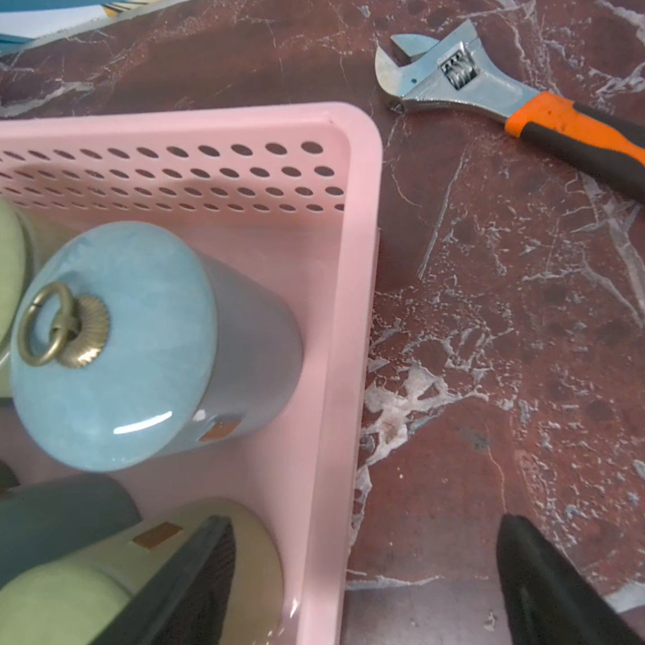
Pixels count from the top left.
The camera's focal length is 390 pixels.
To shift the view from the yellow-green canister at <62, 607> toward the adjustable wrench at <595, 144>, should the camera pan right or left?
Right.
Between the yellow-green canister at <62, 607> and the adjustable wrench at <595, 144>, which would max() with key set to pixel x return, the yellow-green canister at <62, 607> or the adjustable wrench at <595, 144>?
The adjustable wrench.
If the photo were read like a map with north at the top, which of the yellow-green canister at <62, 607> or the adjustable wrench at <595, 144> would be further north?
The adjustable wrench.
